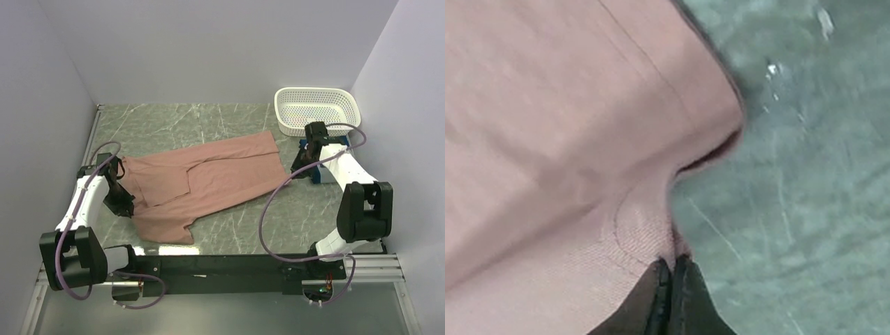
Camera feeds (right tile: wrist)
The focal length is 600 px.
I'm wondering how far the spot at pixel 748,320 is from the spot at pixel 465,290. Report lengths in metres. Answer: 0.144 m.
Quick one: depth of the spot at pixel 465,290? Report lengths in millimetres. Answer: 299 mm.
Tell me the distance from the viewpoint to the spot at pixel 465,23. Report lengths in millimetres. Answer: 212 mm.
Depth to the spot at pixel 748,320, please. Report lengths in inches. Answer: 10.1 in.
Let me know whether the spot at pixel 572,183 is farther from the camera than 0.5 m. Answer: No.
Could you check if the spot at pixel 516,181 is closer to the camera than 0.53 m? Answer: Yes.
